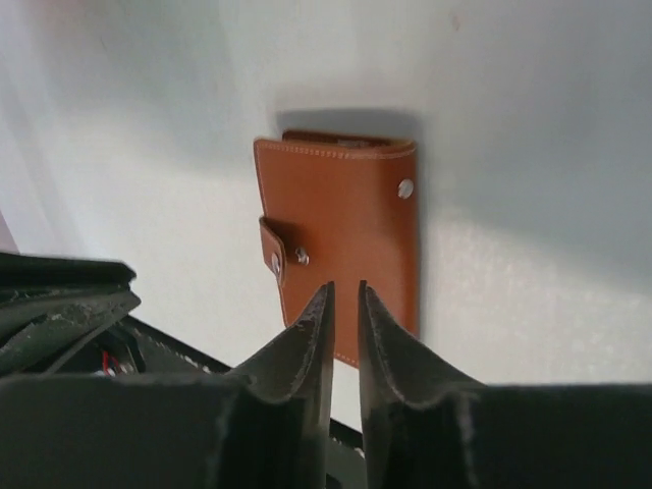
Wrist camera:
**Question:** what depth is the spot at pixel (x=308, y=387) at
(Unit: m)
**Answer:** 0.069 m.

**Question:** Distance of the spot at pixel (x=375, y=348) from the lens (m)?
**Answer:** 0.090 m.

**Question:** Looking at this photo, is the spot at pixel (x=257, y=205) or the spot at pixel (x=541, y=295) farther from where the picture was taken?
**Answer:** The spot at pixel (x=257, y=205).

